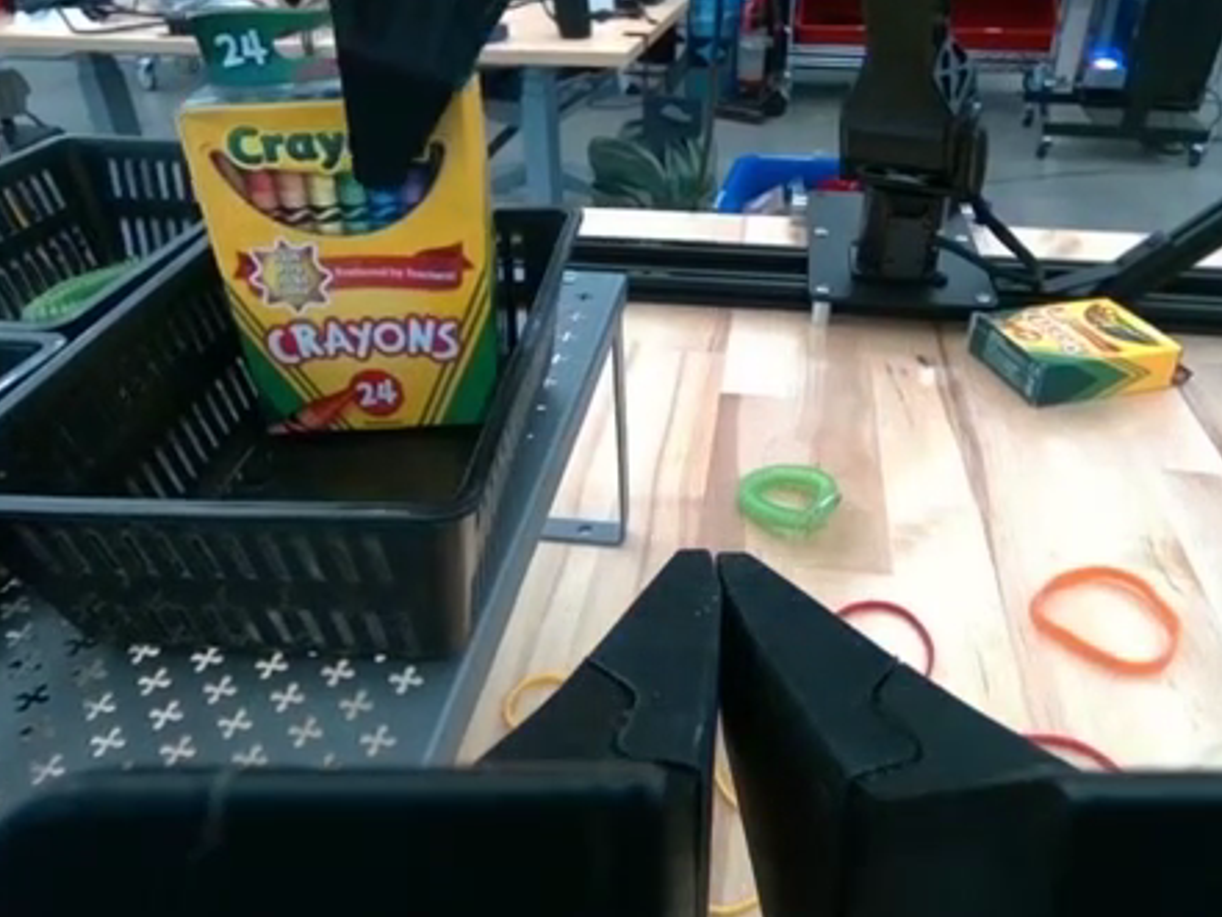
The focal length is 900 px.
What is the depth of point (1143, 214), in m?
2.94
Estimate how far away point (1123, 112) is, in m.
3.51
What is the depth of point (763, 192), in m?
2.30
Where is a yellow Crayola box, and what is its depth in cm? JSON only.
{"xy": [1076, 350], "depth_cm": 53.1}
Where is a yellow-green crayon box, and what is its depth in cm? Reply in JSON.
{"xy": [356, 267], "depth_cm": 23.9}
